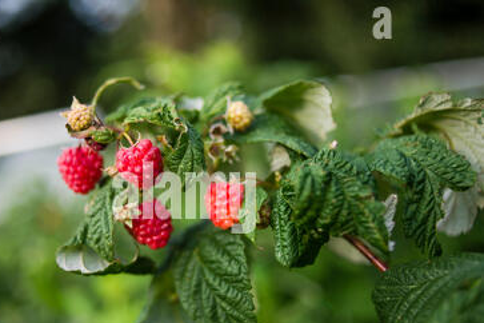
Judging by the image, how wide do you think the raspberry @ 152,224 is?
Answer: 0.7 inches
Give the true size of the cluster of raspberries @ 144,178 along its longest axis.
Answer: 2.8 inches
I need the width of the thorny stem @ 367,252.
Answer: 0.1 inches
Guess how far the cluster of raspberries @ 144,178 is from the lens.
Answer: 9.9 inches
